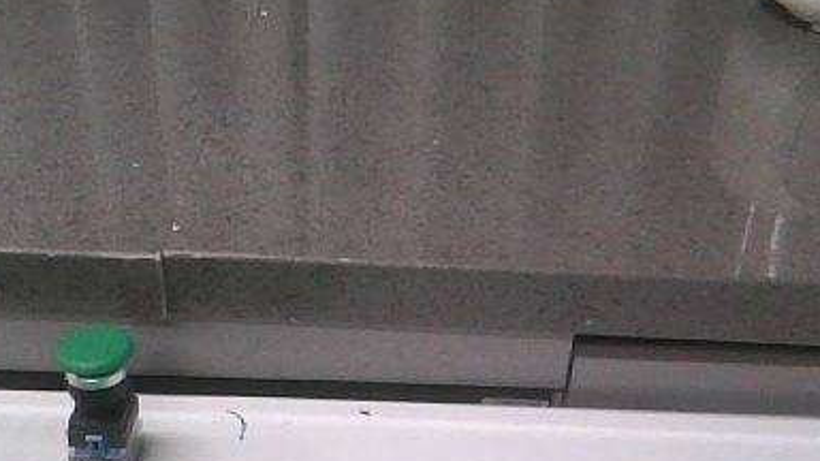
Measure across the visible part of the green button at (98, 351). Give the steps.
Real size ≈ 3.6 cm
Endpoints: (56, 351), (133, 351)
Size in the image = 133 − 56 = 77 px
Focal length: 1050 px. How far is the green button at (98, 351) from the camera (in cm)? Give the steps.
Distance = focal length × real size ÷ size in the image = 1050 × 3.6 ÷ 77 = 49.1 cm
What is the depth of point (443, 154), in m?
0.673
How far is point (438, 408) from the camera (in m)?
0.602
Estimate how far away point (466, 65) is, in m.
0.814
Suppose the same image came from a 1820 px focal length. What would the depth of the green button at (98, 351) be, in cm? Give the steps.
Distance = focal length × real size ÷ size in the image = 1820 × 3.6 ÷ 77 = 85.1 cm
